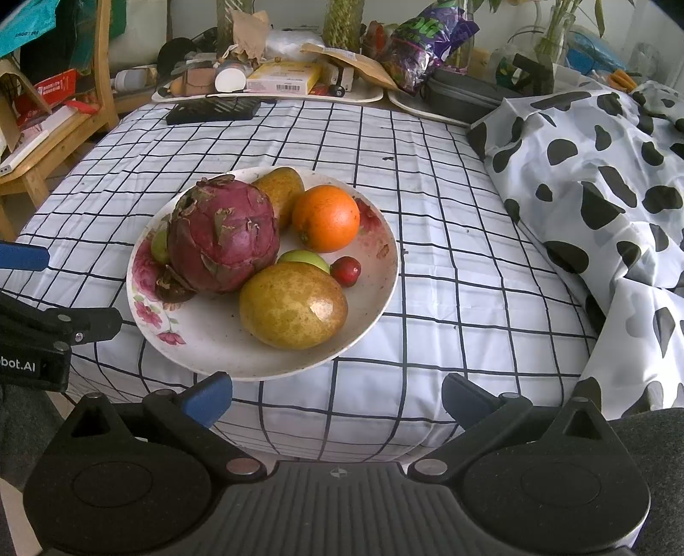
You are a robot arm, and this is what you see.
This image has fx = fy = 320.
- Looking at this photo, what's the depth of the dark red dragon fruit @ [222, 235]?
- I'd estimate 16.4 centimetres.
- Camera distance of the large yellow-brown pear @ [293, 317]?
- I'd say 16.9 centimetres.
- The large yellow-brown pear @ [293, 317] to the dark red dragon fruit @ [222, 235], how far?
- About 5.9 centimetres.
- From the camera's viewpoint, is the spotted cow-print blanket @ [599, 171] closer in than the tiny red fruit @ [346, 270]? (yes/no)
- No
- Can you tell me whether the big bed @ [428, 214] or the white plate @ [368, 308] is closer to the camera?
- The nearer one is the white plate.
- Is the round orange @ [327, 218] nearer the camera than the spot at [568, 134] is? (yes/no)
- Yes
